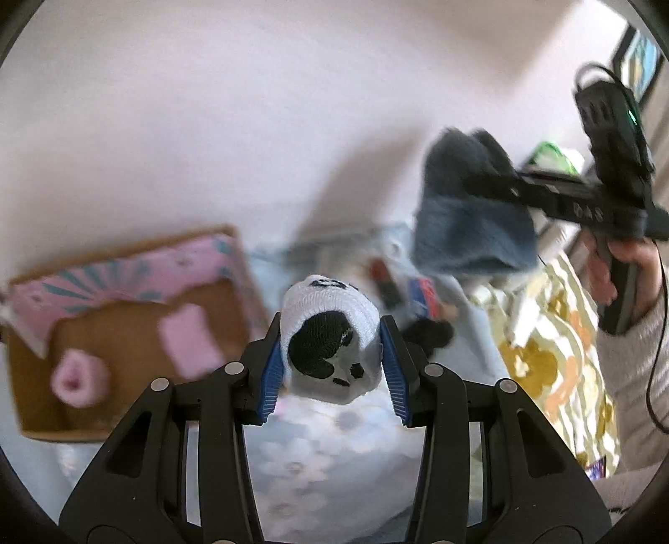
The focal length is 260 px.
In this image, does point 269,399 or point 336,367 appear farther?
point 336,367

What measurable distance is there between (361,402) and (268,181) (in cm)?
26.5

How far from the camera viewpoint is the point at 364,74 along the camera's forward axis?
0.604 ft

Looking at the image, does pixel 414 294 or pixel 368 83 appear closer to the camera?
pixel 368 83

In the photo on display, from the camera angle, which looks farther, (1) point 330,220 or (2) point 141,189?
(1) point 330,220

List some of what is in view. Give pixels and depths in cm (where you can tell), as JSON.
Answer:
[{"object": "pale blue cloth", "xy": [335, 460]}, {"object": "white panda sock", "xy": [330, 339], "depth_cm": 10.7}, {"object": "open cardboard box", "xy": [126, 335]}, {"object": "yellow flowered cloth", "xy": [544, 356]}]

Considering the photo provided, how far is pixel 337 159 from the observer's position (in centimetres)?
26.3

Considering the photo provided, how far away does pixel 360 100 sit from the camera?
208mm

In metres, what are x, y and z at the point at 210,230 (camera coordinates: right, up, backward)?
(-0.151, 0.057, -0.286)

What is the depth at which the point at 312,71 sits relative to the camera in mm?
172

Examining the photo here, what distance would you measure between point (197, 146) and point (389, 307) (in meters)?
0.299

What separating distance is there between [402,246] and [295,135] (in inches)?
9.45

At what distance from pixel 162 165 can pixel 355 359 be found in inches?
9.73

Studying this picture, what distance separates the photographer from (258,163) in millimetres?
239

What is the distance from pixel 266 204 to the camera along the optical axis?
0.286m

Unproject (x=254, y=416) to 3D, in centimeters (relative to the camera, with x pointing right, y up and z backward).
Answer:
(-2.3, -4.2, -6.6)

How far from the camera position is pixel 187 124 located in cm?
17.5

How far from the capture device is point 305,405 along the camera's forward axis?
9.66 inches
